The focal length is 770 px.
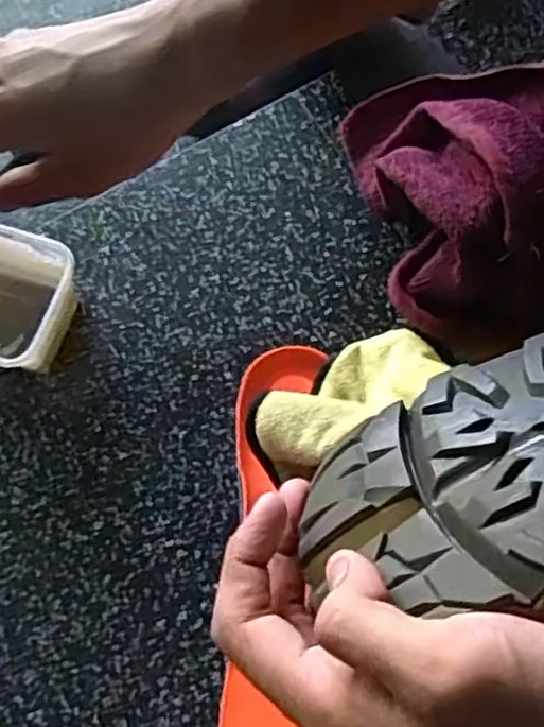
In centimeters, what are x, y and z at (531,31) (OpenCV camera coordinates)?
(19.6, -25.0, 55.5)

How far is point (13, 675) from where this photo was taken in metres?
0.446

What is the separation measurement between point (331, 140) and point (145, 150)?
8.82 inches

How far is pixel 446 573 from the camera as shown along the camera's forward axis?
23.8 cm

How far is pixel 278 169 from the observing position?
534 mm

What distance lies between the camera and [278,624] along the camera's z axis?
0.256 metres

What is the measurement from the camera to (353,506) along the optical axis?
0.272m

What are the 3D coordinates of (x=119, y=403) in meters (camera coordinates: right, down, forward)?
(-0.094, 0.024, 0.489)

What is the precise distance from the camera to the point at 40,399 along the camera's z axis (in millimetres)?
493

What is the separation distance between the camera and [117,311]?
0.508 metres

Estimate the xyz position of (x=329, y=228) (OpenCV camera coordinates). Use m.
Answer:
(0.040, -0.093, 0.517)

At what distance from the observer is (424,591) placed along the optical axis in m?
0.237

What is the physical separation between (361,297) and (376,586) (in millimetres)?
293

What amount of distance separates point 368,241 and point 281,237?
5.9cm

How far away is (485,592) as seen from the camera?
0.229 metres
